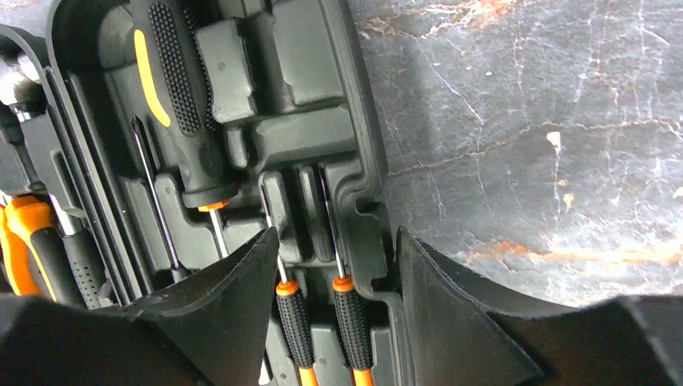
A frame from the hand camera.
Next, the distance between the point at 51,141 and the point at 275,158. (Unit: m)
Looks like 0.134 metres.
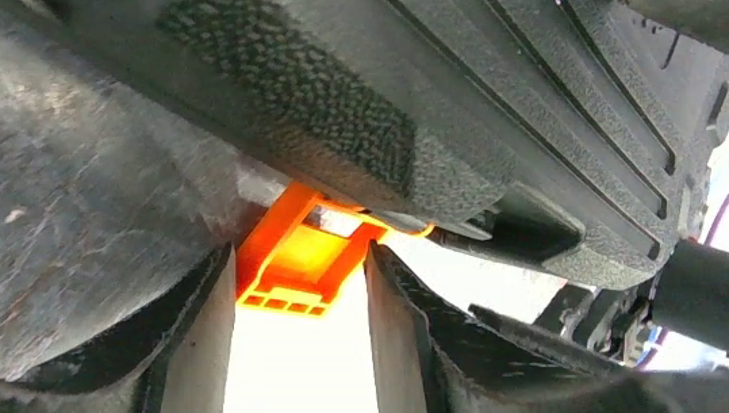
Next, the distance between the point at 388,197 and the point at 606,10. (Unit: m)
Looks like 0.067 metres.
